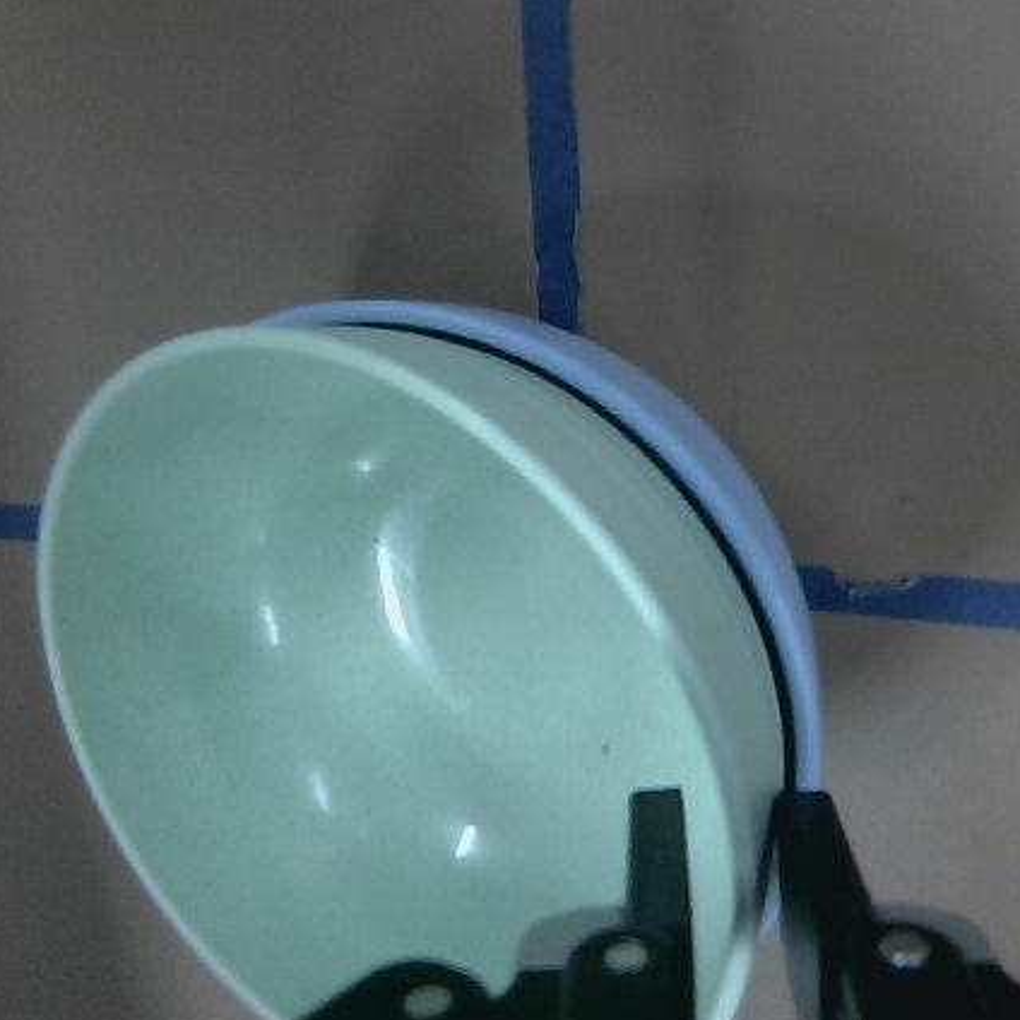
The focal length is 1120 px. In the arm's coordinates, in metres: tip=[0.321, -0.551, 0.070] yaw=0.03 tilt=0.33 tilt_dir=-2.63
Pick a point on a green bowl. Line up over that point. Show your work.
Green bowl: pixel (386, 621)
Spot straight below the gripper: (727, 862)
Gap right in the image ≈ -0.084 m
Gap up in the image ≈ 0.007 m
Image right, in the arm's axes = (cos(yaw), sin(yaw)) = (cos(0.03), sin(0.03)) = (1.000, 0.030)
Image up, in the arm's axes = (-sin(yaw), cos(yaw)) = (-0.030, 1.000)
Move = gap right × image right + gap up × image up = -0.084 × (1.000, 0.030) + 0.007 × (-0.030, 1.000) = (-0.084, 0.004) m
New position = tip + move = (0.321, -0.551) + (-0.084, 0.004) = (0.237, -0.547) m
Distance to move = √((-0.084)² + 0.004²) = 0.084 m
Lined up before the move (within 0.02 m)? 0.084 ≥ 0.02, so no
